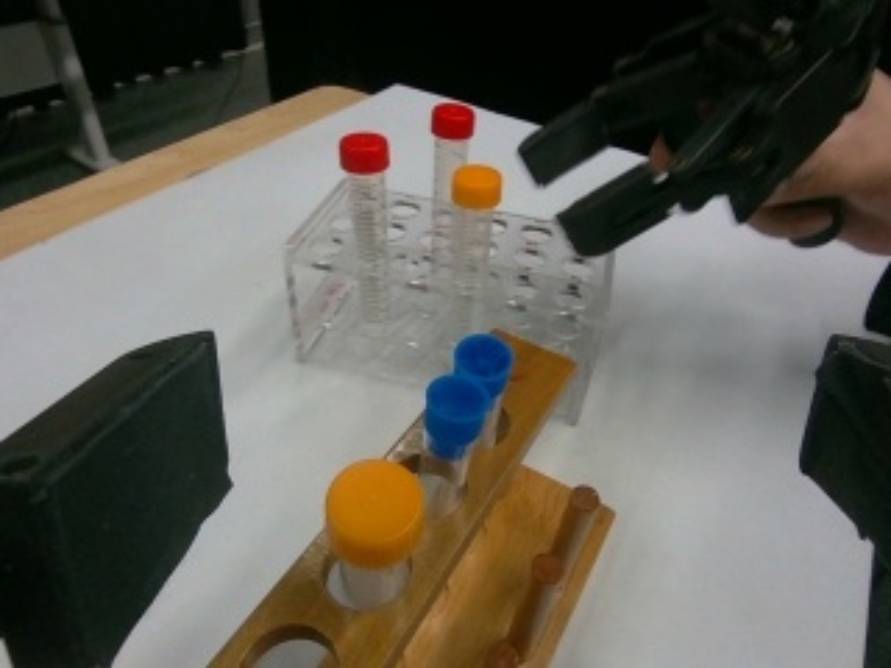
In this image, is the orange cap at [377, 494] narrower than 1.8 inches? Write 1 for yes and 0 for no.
1

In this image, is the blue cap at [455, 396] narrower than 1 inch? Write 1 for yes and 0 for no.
1

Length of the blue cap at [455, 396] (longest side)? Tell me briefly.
The span of the blue cap at [455, 396] along its longest direction is 0.8 inches.

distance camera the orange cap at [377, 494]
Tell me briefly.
The orange cap at [377, 494] appears at a camera distance of 5.0 inches.

